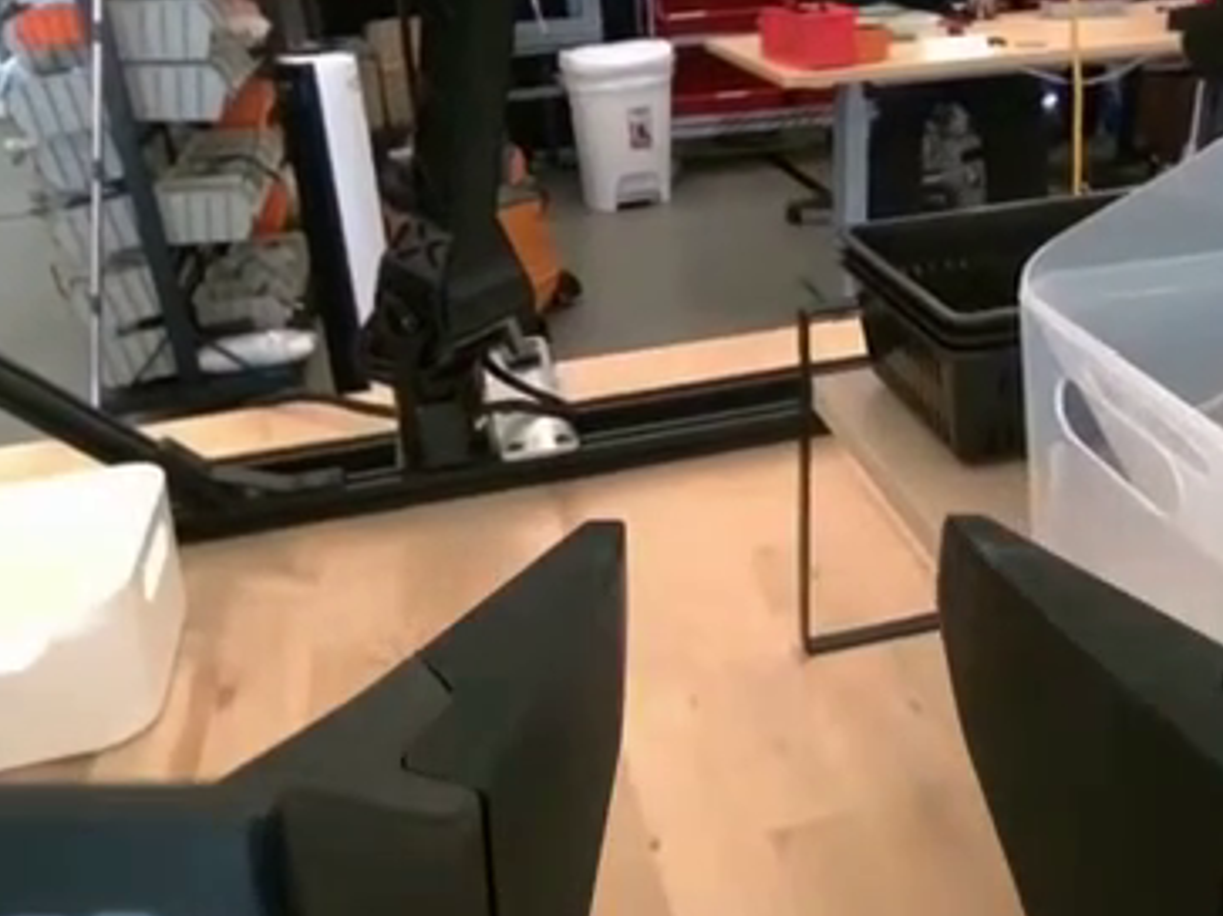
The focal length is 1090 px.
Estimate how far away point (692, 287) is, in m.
3.230
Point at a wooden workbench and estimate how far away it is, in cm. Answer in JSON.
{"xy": [1049, 38], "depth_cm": 255.1}
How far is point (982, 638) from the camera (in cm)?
9.3
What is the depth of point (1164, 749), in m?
0.065
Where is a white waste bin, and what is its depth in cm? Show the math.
Location: (614, 119)
Endpoints: (617, 46), (630, 203)
Size in pixels = √((630 − 617)² + (203 − 46)²) = 158 px
Actual size ≈ 54.8 cm
Distance from the camera = focal length × actual size ÷ size in pixels = 1090 × 54.8 ÷ 158 = 378.1 cm
